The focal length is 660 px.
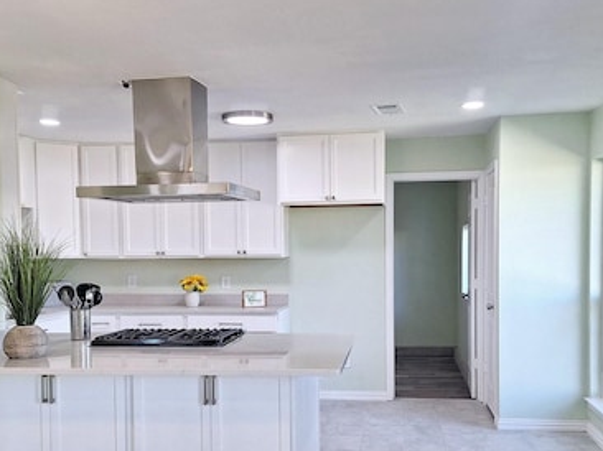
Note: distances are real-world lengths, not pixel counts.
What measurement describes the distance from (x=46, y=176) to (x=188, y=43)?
3.23 metres

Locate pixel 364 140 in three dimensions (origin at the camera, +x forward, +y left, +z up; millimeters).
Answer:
(5564, -525, 697)

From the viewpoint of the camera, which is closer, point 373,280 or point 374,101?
point 374,101

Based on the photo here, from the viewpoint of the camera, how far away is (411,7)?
271 centimetres

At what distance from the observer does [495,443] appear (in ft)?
15.2

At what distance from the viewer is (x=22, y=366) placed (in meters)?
3.06

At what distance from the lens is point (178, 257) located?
594 cm

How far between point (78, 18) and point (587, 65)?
2.59m

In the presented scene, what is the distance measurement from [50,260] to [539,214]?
11.5ft

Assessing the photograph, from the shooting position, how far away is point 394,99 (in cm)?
438

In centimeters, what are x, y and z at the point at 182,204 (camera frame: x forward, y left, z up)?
(590, 107, 18)

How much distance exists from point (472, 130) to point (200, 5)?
11.3ft

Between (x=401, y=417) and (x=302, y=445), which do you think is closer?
(x=302, y=445)

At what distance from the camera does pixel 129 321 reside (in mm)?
5731

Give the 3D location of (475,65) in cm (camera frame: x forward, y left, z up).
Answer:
(357, -91, 84)

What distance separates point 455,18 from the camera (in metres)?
2.86

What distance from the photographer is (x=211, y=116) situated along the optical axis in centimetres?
480

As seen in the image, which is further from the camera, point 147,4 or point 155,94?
point 155,94

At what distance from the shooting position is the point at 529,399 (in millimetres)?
5000

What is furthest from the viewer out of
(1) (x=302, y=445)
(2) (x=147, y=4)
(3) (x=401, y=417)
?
(3) (x=401, y=417)

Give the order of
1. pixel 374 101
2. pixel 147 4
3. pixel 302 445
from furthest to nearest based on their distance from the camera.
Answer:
pixel 374 101, pixel 302 445, pixel 147 4

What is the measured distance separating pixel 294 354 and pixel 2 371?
1.38 meters

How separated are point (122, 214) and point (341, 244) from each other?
201 cm
